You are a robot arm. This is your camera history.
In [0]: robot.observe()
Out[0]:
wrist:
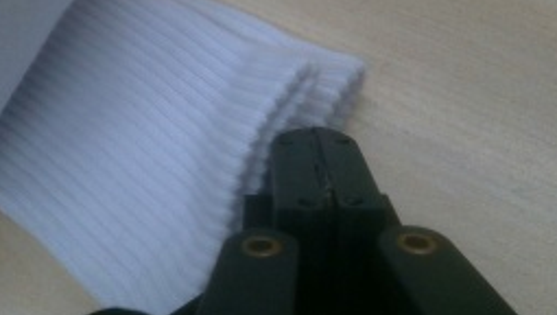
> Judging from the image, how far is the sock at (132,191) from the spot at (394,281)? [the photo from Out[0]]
~57 millimetres.
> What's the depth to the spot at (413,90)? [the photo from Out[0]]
~120 millimetres.
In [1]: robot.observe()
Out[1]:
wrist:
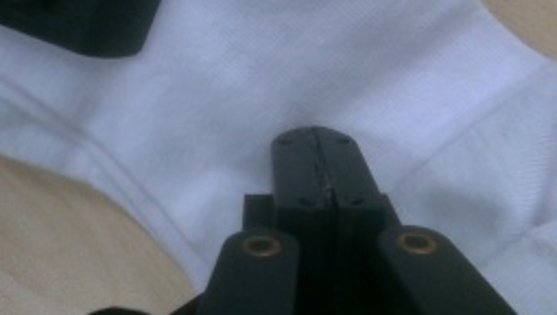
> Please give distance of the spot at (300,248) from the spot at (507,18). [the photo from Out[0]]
~86 millimetres.
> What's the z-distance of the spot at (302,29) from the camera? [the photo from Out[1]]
~111 millimetres.
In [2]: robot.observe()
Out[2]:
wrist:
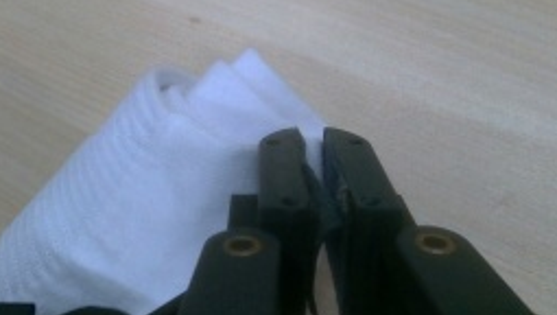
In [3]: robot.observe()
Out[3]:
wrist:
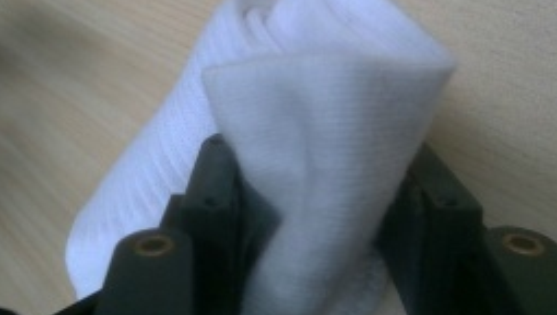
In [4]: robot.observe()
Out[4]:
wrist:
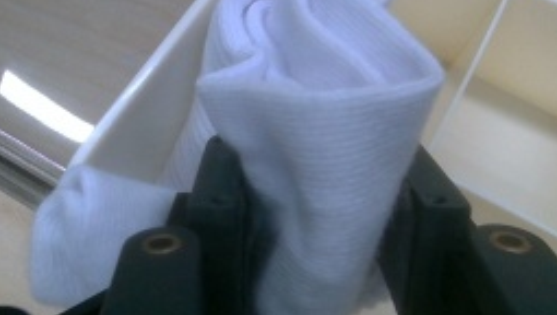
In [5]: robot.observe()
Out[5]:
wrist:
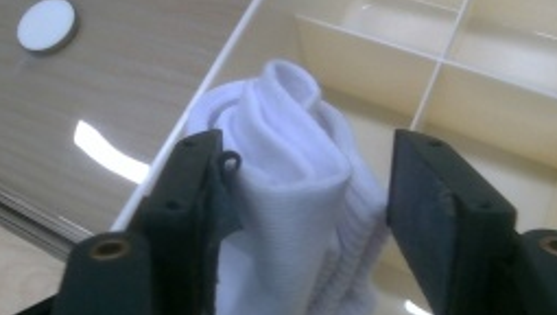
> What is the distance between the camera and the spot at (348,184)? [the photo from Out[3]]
~76 millimetres.
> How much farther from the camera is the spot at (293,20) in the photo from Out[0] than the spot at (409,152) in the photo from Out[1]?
32 millimetres.
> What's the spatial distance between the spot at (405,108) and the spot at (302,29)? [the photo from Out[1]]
~31 millimetres.
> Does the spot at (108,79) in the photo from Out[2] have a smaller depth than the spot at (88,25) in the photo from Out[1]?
No.
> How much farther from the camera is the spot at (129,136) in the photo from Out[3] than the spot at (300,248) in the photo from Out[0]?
77 millimetres.
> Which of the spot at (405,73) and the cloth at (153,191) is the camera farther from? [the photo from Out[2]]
The spot at (405,73).
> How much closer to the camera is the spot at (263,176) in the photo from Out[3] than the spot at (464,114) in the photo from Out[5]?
103 millimetres.
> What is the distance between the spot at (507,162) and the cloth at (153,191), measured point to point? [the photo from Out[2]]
~92 millimetres.
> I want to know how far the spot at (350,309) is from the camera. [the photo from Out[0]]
~76 millimetres.
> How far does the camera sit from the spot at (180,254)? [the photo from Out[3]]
~65 millimetres.
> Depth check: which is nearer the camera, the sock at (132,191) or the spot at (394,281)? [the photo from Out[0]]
The spot at (394,281).
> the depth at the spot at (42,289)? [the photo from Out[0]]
~125 millimetres.
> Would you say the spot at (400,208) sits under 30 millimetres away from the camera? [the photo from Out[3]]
No.
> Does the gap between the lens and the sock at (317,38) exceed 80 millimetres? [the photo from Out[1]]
Yes.
